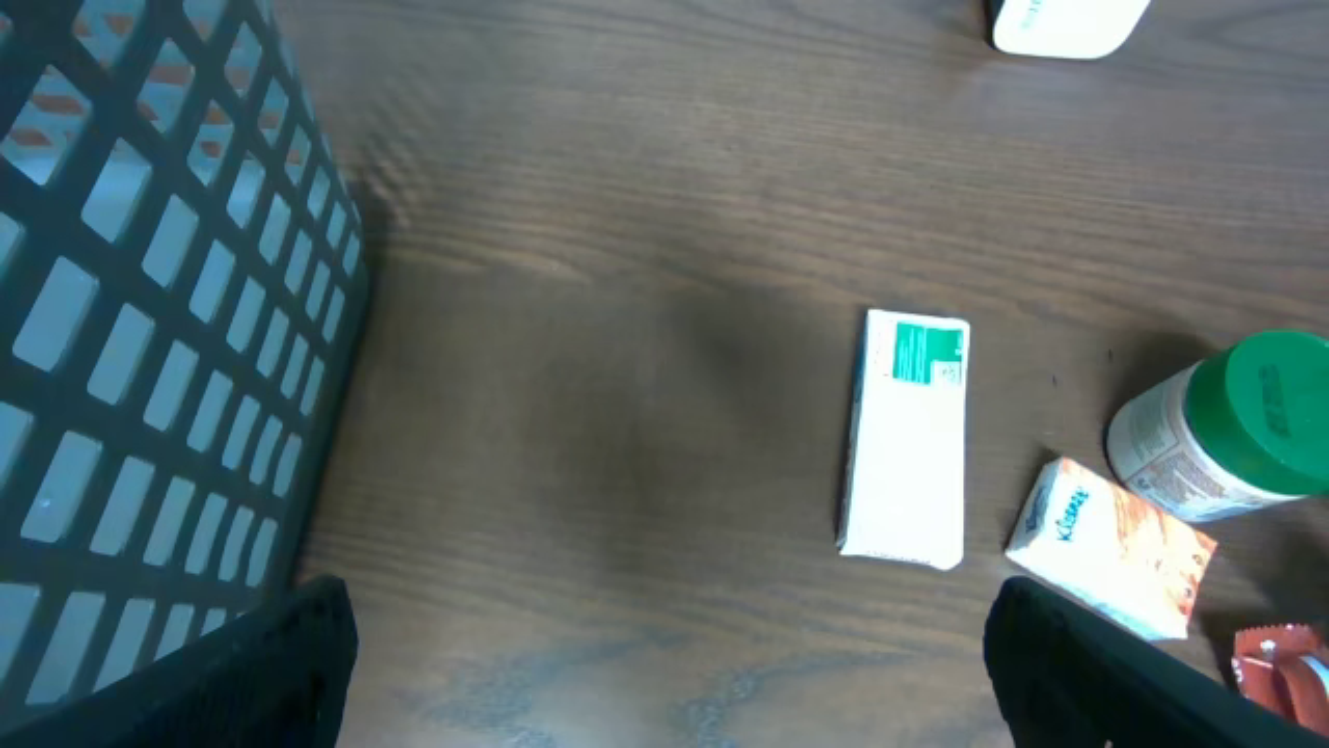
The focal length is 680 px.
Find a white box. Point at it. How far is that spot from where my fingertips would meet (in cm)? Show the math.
Where the fingertips would meet: pixel (662, 614), depth: about 9.5 cm
White box: pixel (902, 512), depth: about 30.3 cm
Ahead = object depth - fingertip depth = 30.3 - 9.5 = 20.8 cm
Right of the fingertips: about 10.6 cm
Down from the fingertips: about 2.8 cm
Straight-line distance = sqrt(ahead^2 + right^2 + down^2) = sqrt(20.8^2 + 10.6^2 + 2.8^2) = 23.5 cm
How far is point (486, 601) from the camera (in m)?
0.310
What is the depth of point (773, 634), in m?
0.306
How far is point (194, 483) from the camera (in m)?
0.217
